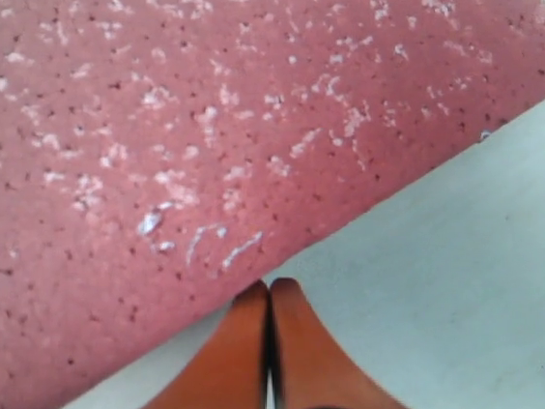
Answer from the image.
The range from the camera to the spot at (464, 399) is 17 cm.
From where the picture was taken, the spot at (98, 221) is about 10 cm away.
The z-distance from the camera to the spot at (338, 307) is 16 cm.
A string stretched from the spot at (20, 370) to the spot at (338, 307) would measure 10 cm.
